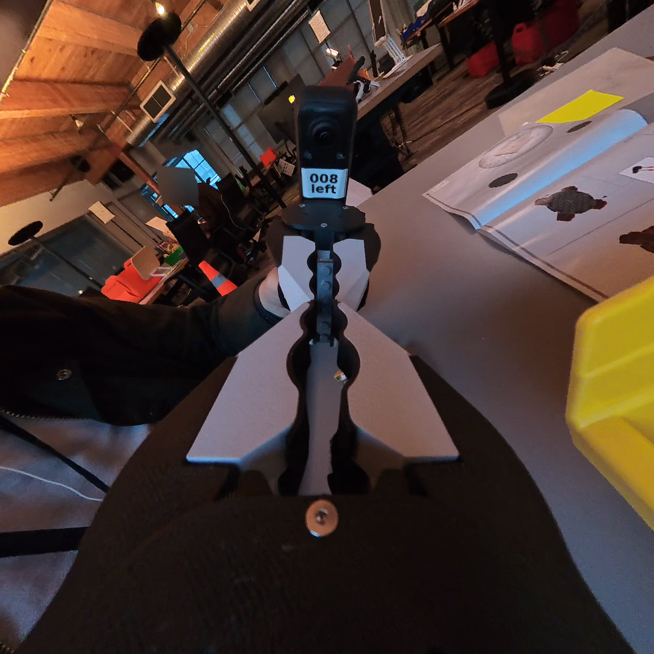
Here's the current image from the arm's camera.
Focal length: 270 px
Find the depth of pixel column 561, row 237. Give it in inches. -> 10
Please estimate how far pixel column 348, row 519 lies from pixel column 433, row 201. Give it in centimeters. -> 48
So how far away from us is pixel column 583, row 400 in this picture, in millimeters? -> 109
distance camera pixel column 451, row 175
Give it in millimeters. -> 458
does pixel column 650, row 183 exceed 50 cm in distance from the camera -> No.
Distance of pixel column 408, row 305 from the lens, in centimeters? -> 31
